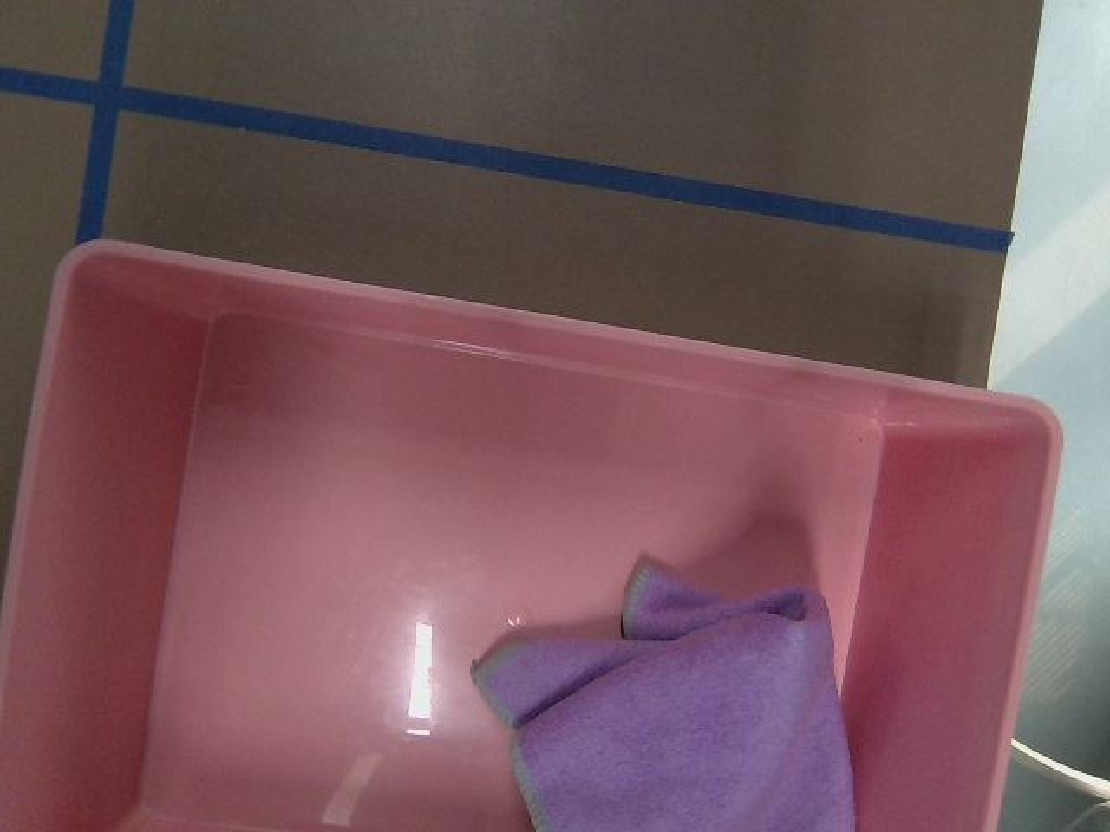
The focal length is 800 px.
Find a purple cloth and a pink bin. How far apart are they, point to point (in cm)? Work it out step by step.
Purple cloth: at (699, 723), depth ≈ 31.0 cm
Pink bin: at (302, 489), depth ≈ 34.5 cm
Gap in the image plane ≈ 18.6 cm
Depth gap = 34.5 - 31.0 = 3.5 cm
Straight-line distance = √(gap in the image plane² + depth gap²) = √(18.6² + 3.5²) = 18.9 cm
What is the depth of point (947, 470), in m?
0.322
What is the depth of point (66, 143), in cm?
33.9
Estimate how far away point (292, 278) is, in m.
0.246
